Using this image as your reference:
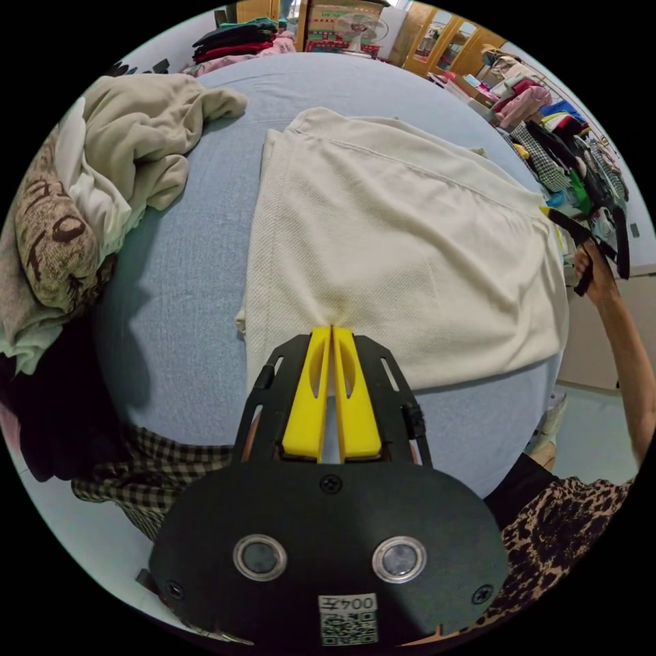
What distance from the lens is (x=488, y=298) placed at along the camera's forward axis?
195 mm

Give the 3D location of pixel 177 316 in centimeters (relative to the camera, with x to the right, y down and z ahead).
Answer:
(-17.2, -2.0, 17.8)

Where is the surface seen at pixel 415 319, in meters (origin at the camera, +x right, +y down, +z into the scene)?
(0.088, -0.015, 0.183)

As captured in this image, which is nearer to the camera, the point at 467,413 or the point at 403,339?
the point at 403,339

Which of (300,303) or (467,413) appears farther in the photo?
(467,413)

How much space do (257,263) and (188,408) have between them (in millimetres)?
183

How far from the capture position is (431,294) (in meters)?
0.186

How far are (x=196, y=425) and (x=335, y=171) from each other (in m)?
0.341

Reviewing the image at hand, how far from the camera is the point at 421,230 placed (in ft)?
0.615

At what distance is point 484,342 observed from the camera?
7.62 inches

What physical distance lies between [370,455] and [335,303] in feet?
0.452

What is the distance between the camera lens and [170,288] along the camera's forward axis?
0.176m

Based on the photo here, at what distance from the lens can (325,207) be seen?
0.581 feet

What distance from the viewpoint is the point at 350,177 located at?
179 mm

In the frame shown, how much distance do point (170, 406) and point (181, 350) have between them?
0.075 m

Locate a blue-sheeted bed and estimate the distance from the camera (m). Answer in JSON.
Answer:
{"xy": [184, 273], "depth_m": 0.177}

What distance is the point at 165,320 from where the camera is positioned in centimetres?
17.6
